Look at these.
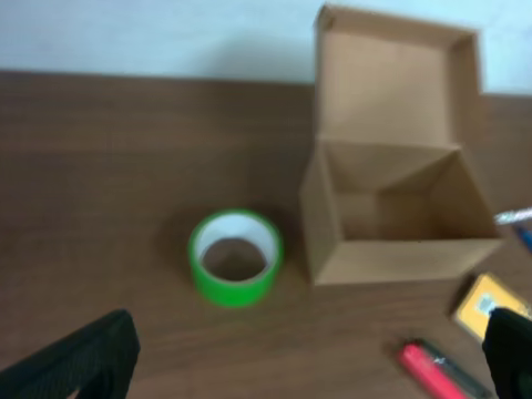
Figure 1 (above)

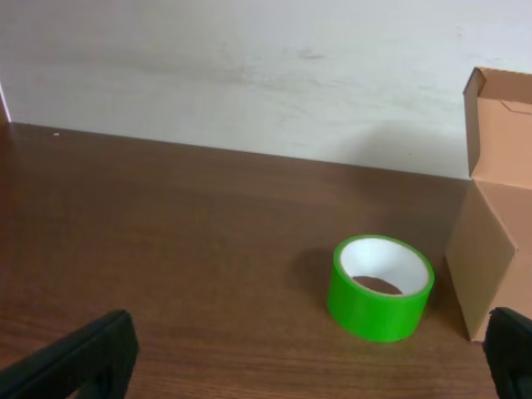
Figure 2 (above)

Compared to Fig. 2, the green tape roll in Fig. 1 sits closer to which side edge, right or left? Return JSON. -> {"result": "left"}
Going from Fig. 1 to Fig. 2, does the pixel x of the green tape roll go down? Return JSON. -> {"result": "no"}
